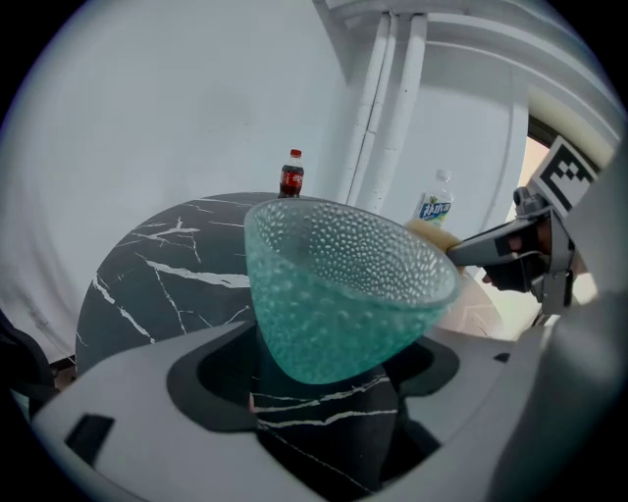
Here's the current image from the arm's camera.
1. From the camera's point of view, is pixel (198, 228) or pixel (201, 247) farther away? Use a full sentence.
Between pixel (198, 228) and pixel (201, 247), the one that lies farther from the camera is pixel (198, 228).
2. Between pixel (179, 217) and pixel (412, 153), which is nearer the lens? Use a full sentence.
Between pixel (412, 153) and pixel (179, 217), the lens is nearest to pixel (179, 217).
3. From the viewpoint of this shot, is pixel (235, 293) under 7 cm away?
No
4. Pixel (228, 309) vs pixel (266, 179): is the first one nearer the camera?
Yes
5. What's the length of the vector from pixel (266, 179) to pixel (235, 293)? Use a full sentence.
The Euclidean distance from pixel (266, 179) to pixel (235, 293) measures 71.7 cm.
